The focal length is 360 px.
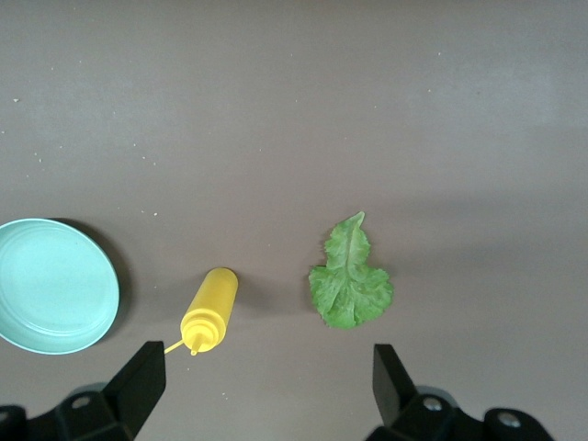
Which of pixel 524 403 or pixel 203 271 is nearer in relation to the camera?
pixel 203 271

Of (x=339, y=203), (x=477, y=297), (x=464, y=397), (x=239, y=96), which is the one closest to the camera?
(x=239, y=96)

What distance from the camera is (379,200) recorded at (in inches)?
19.13

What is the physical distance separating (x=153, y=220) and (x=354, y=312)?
31.0 centimetres

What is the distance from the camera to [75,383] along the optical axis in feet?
1.775

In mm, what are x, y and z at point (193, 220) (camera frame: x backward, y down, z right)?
(-488, -3, -141)

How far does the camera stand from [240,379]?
543 millimetres

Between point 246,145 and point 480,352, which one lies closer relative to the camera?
point 246,145

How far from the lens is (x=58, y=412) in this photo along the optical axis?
3.99 inches

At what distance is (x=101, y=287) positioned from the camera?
0.499 metres

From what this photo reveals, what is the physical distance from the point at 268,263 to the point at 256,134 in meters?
0.177

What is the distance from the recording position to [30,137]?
0.462m

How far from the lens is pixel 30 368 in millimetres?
534

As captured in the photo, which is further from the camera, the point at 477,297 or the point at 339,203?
the point at 477,297

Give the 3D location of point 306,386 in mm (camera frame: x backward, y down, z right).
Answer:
(-547, 254, 16)

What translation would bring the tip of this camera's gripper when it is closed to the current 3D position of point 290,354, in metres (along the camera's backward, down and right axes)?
(-0.371, 0.140, 0.003)

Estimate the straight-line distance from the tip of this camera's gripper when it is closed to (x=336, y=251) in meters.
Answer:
0.333

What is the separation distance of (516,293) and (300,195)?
13.72 inches

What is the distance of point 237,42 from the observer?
1.446ft

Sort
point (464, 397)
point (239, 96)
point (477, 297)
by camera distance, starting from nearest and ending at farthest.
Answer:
point (239, 96)
point (477, 297)
point (464, 397)

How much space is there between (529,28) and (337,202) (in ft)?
1.059

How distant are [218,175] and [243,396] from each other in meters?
0.342

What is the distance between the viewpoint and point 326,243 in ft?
1.610

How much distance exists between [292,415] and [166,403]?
7.79 inches

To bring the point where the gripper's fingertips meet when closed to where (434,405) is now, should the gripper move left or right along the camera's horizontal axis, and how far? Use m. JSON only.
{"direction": "right", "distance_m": 0.051}

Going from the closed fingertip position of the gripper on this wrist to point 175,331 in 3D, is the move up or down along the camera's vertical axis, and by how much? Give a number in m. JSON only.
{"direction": "down", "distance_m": 0.102}

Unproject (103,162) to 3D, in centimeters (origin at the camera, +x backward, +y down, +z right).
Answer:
(-47.0, -8.0, -25.7)
